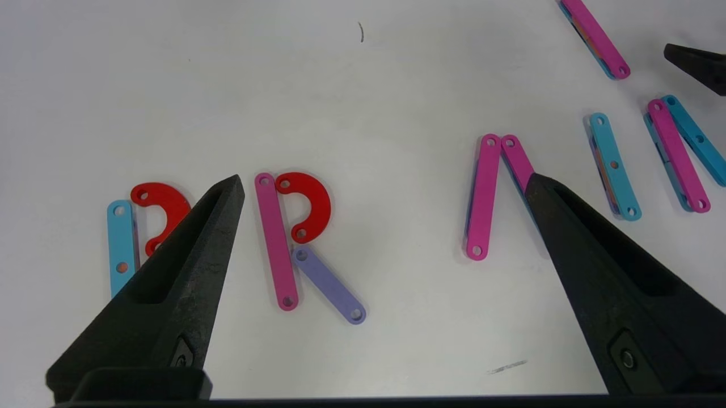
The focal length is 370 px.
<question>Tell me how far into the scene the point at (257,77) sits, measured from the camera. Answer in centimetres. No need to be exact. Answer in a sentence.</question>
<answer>Seen from the camera, the point at (257,77) lies at a depth of 39 cm.</answer>
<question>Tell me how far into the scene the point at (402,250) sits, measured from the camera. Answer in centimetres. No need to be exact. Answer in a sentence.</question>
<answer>Seen from the camera, the point at (402,250) lies at a depth of 35 cm.</answer>
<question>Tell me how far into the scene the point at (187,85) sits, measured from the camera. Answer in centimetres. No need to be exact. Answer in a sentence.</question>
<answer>Seen from the camera, the point at (187,85) lies at a depth of 38 cm.</answer>
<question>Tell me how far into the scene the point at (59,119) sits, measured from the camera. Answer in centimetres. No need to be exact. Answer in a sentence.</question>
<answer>Seen from the camera, the point at (59,119) lies at a depth of 36 cm.</answer>
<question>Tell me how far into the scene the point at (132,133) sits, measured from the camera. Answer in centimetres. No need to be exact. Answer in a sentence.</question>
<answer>Seen from the camera, the point at (132,133) lies at a depth of 36 cm.</answer>
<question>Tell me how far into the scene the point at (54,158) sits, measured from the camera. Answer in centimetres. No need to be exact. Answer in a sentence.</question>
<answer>Seen from the camera, the point at (54,158) lies at a depth of 35 cm.</answer>
